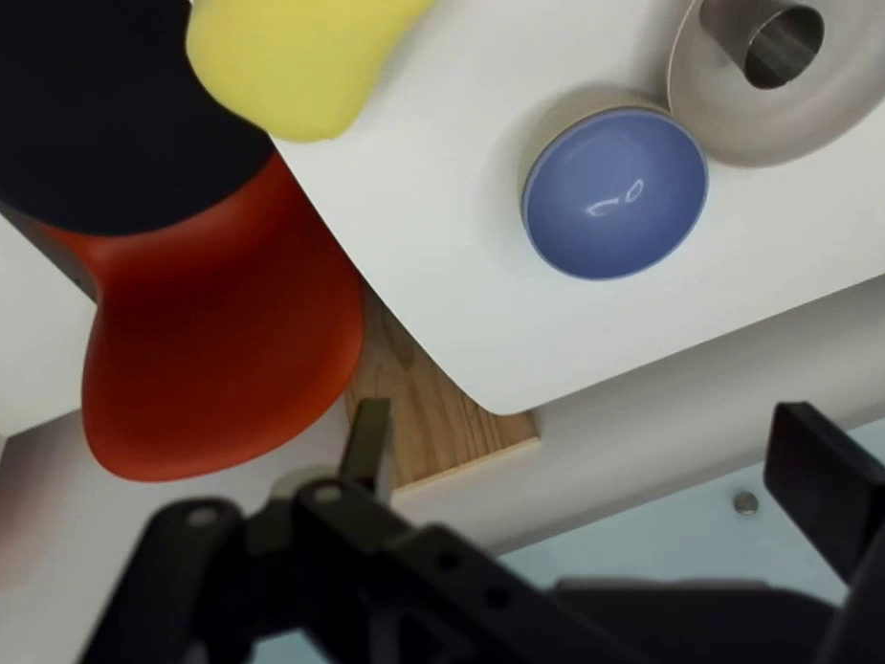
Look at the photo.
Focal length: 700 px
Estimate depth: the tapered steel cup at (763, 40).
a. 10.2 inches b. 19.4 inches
b. 19.4 inches
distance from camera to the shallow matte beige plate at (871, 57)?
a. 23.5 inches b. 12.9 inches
a. 23.5 inches
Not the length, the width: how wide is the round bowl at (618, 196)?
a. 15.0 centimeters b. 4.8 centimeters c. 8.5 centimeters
a. 15.0 centimeters
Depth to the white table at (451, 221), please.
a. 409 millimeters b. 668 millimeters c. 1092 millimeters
b. 668 millimeters
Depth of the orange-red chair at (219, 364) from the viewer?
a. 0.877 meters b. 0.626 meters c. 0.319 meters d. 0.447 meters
a. 0.877 meters
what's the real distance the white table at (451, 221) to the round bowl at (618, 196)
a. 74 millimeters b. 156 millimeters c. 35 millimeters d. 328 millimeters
b. 156 millimeters
